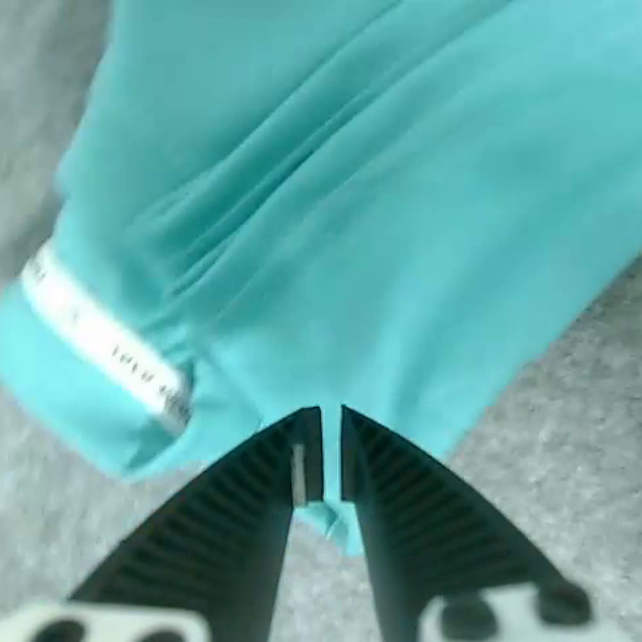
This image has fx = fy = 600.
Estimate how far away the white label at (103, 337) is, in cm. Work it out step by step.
Actual span ≈ 5.0 cm
Edge pixels: (27, 262), (187, 419)
Span in the image = sqrt((187 - 27)^2 + (419 - 262)^2) = 224 px
Distance from the camera = focal length * actual span / span in the image = 600 * 5.0 / 224 = 13.4 cm
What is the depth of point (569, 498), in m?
0.18
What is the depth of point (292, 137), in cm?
13.1
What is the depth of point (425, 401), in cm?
14.6
